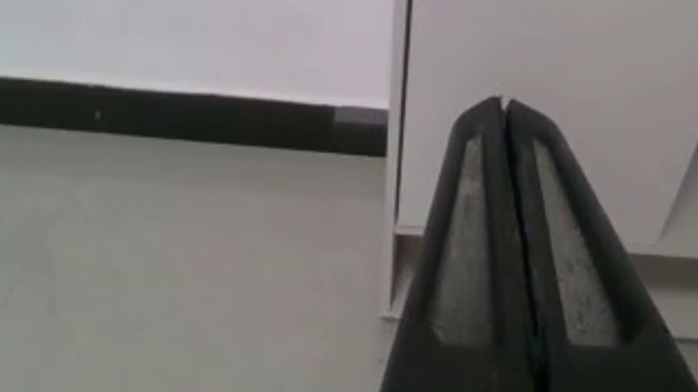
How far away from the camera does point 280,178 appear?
585mm

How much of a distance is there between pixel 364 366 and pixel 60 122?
32.9cm

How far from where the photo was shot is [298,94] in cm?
58.1

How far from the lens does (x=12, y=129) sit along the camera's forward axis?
62.1cm

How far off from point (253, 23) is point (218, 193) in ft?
0.44

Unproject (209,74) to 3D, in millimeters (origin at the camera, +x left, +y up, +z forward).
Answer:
(108, 97, 579)

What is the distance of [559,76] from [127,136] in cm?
39.6

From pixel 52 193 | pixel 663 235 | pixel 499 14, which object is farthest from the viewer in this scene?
pixel 52 193

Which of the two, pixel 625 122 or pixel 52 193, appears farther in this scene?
pixel 52 193

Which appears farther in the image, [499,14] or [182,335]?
[182,335]

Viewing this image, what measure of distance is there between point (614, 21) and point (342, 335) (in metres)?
0.28

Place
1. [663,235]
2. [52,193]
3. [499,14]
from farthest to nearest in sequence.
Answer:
[52,193], [663,235], [499,14]

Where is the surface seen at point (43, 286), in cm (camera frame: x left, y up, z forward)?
(20.5, -6.0, 52.1)

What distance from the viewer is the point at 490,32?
332 millimetres

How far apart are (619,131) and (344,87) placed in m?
0.26

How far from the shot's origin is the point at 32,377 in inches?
18.76

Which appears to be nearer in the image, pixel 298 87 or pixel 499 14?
pixel 499 14

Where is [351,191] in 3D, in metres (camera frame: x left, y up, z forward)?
(-0.003, 0.004, 0.575)

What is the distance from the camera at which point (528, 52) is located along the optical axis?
0.34 metres

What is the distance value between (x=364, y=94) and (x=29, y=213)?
26.3 cm

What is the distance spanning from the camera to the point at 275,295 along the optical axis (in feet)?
1.69

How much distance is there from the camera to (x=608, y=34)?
1.072ft

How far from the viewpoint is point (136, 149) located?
607mm
